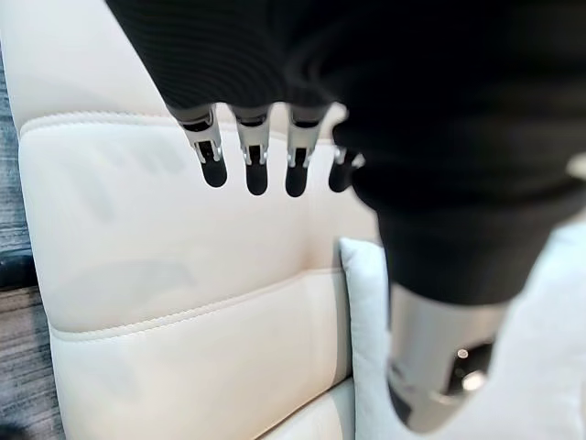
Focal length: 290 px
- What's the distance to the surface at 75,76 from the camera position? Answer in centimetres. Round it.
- 21 cm, roughly.
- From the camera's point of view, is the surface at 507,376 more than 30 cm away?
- yes
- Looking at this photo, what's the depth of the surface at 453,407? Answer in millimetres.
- 76 mm, roughly.
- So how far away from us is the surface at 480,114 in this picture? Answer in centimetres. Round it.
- It's about 5 cm away.
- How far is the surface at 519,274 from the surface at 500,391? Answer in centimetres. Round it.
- I'd say 45 cm.
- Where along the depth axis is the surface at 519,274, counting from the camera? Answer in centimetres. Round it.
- Roughly 6 cm from the viewpoint.
